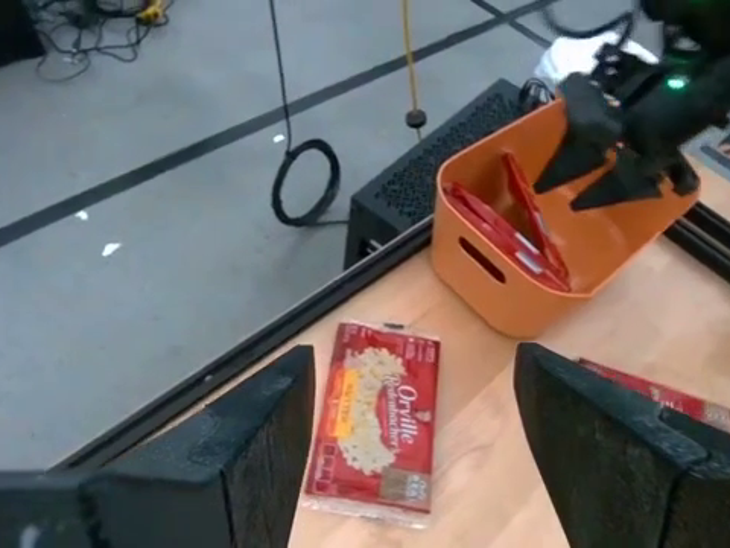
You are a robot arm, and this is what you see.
1. Distance from camera to point (311, 90): does it exceed 400cm?
nope
2. Say which is nearer to the lens: point (359, 171) or point (701, 334).
point (701, 334)
3. Depth estimate for point (317, 72), please. Give it in cm.
210cm
